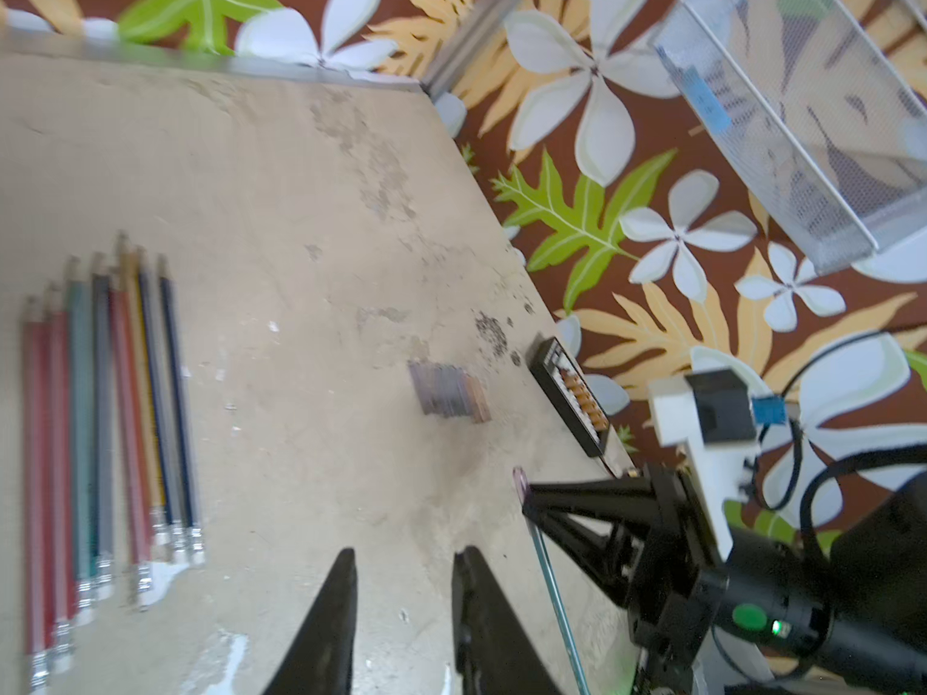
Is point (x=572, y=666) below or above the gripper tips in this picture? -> below
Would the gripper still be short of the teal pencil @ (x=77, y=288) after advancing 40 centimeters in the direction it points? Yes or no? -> no
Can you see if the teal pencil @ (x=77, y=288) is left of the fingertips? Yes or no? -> yes
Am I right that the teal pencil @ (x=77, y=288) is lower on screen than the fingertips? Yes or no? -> no
